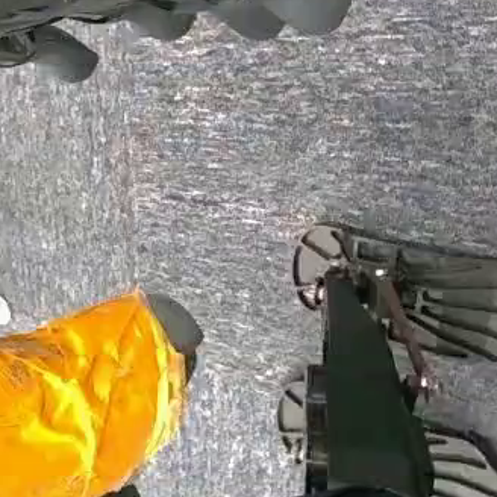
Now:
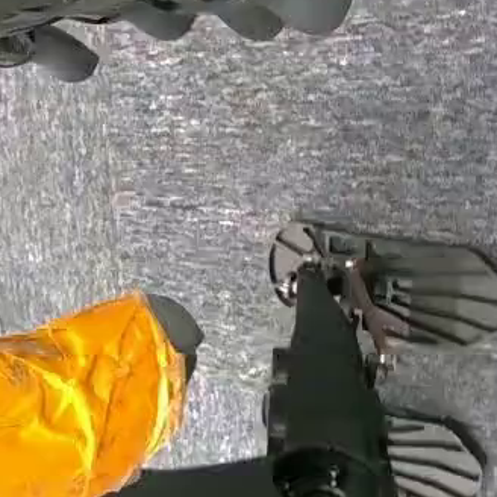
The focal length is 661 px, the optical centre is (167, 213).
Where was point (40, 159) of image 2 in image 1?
[57, 146]
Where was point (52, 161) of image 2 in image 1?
[69, 148]
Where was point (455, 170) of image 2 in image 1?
[495, 180]
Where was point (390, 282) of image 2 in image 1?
[420, 292]
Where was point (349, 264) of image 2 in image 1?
[379, 272]
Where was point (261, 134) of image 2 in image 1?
[291, 131]
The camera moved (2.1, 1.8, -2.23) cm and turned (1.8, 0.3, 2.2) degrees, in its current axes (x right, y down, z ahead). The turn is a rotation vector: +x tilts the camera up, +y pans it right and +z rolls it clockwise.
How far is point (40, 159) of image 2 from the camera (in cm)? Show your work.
Same point in image 1: (57, 146)
Lens distortion: small
Without the rotation = (57, 146) rotated by (-1.8, -0.3, -2.2) degrees = (52, 171)
Parallax in x = 52 - 40 = 12 px
Pixels from centre = 52 - 167 = -115 px
Depth = (focal length * move right - pixels from centre * move ahead) / parallax = (661 * 2.1 - (-115) * (-2.23)) / 12 = (1388.1 - 256.45) / 12 = 1131.65 / 12 = 94.3 cm
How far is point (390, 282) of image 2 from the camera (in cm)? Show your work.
Same point in image 1: (420, 292)
Lens distortion: small
Without the rotation = (420, 292) rotated by (-1.8, -0.3, -2.2) degrees = (420, 303)
Parallax in x = 420 - 390 = 30 px
Pixels from centre = 420 - 167 = 253 px
Depth = (focal length * move right - pixels from centre * move ahead) / parallax = (661 * 2.1 - 253 * (-2.23)) / 30 = (1388.1 - (-564.19)) / 30 = 1952.29 / 30 = 65.1 cm
